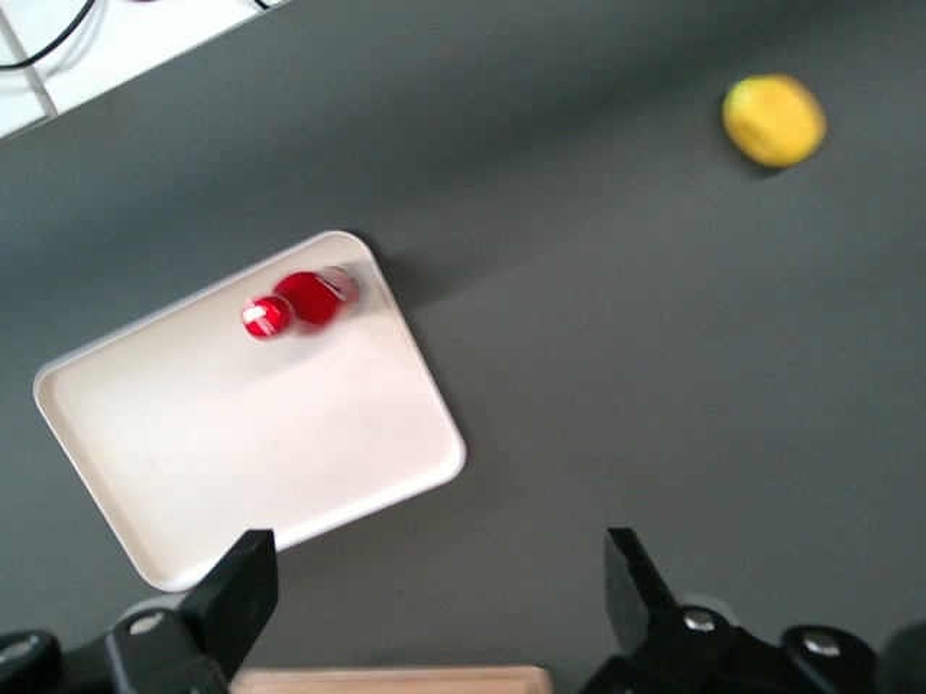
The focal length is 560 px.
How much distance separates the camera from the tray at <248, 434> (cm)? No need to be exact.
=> ~56 cm
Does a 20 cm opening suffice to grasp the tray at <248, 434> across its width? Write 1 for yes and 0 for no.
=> 0
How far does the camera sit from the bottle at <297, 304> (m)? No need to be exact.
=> ~0.46 m
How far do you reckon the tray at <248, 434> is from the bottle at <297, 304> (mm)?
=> ~177 mm
